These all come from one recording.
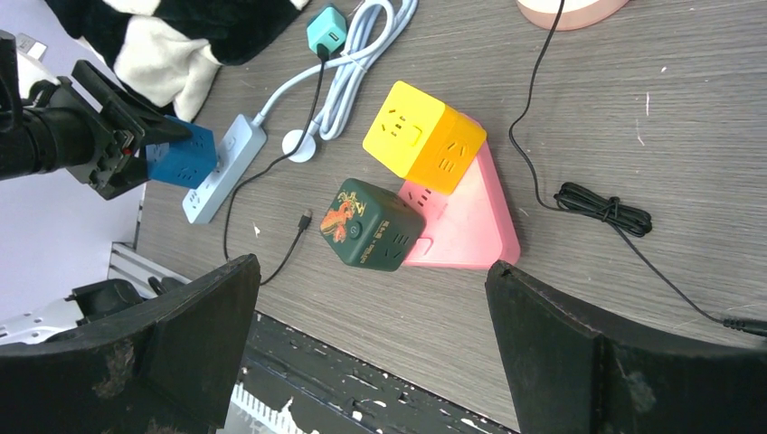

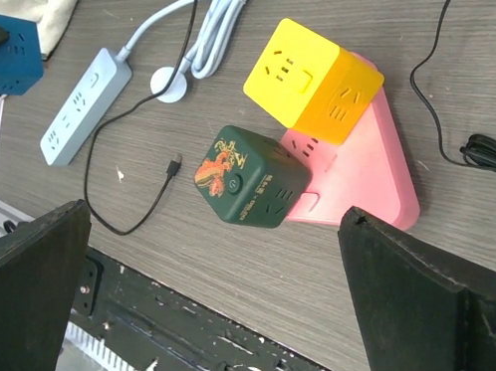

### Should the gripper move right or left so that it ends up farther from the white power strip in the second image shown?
right

